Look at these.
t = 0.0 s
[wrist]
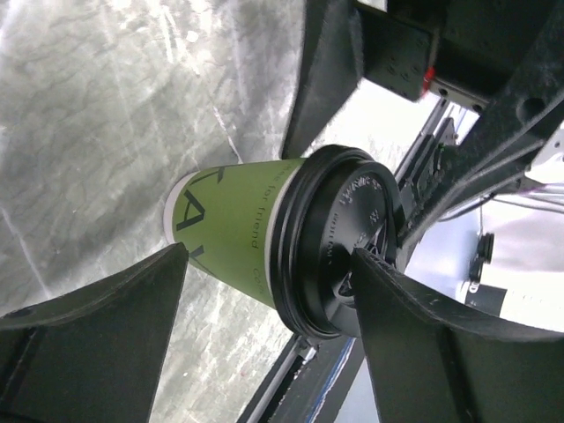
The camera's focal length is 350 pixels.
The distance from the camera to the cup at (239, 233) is 15 centimeters.
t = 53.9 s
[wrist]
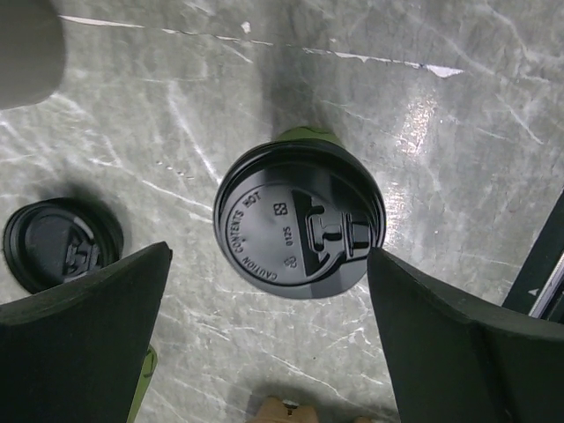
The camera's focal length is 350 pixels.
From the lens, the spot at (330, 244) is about 17 centimeters away.
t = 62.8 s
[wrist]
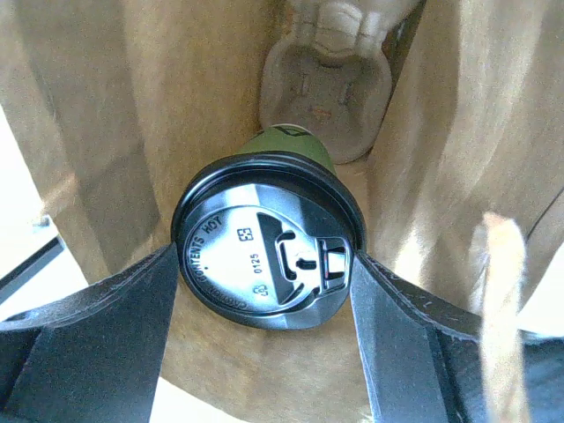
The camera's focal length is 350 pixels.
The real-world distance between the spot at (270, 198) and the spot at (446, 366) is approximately 9 centimeters.
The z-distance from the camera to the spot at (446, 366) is 6 centimeters.
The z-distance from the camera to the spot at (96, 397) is 8 centimeters.
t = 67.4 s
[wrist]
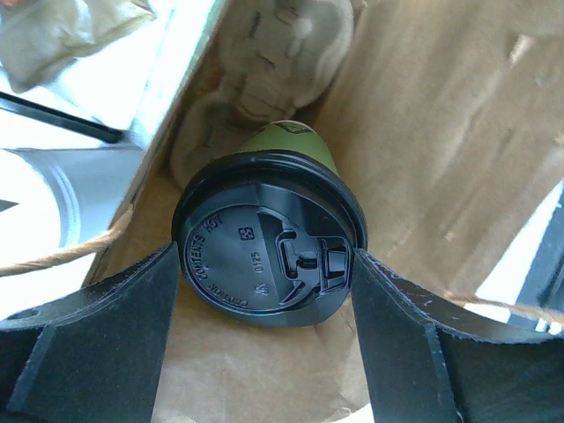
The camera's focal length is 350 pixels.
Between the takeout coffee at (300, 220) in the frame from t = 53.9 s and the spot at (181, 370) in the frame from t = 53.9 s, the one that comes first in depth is the takeout coffee at (300, 220) in the frame from t = 53.9 s.
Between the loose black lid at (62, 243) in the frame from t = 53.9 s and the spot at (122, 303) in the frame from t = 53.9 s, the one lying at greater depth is the loose black lid at (62, 243) in the frame from t = 53.9 s.
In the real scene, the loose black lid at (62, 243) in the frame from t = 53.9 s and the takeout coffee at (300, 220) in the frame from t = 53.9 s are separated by 24 centimeters, point to point.
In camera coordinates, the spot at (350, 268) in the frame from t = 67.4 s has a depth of 15 centimeters.
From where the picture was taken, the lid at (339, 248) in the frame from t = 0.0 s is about 14 centimeters away.
